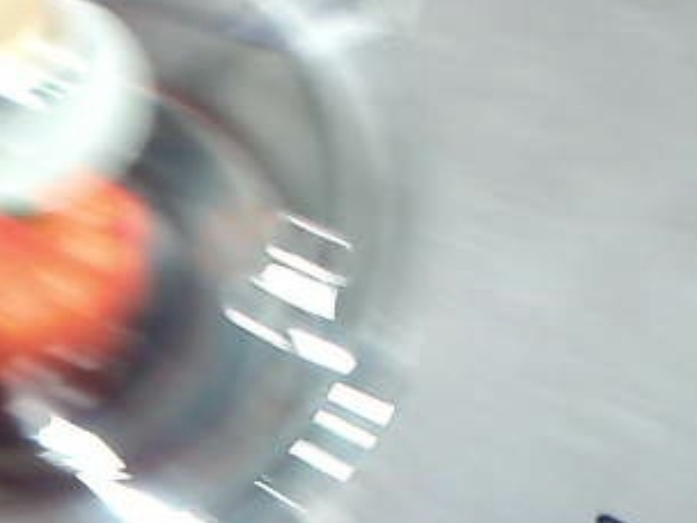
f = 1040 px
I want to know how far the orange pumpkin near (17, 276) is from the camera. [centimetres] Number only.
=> 31
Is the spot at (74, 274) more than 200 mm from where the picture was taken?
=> yes
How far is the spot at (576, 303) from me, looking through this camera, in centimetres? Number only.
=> 47
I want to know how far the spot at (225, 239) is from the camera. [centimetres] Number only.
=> 40
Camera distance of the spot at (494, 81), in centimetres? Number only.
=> 52
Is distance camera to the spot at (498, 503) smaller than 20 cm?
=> no
